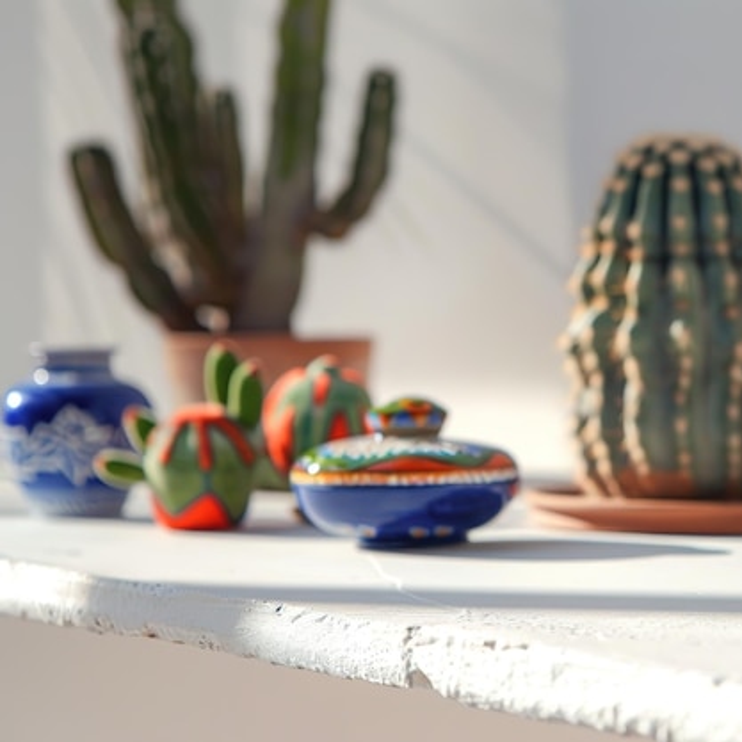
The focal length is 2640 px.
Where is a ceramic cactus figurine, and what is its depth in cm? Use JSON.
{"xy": [685, 330], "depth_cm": 127.7}
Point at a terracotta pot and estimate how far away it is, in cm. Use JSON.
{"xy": [258, 349], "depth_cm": 157.1}
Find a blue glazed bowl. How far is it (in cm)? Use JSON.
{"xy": [403, 488], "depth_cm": 120.4}
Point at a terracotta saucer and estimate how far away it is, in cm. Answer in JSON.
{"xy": [664, 515], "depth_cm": 127.4}
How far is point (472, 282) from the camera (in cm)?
170.5
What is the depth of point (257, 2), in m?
1.93
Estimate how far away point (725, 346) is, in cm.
128.3
